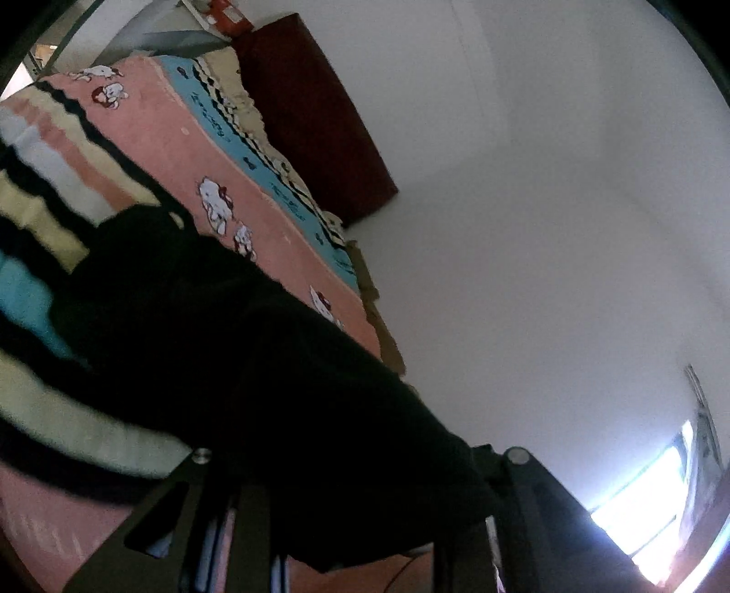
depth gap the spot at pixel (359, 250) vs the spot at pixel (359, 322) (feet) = 1.7
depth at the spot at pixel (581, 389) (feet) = 2.8
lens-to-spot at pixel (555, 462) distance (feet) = 2.5
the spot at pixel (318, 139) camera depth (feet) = 4.6
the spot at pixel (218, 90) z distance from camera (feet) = 2.7
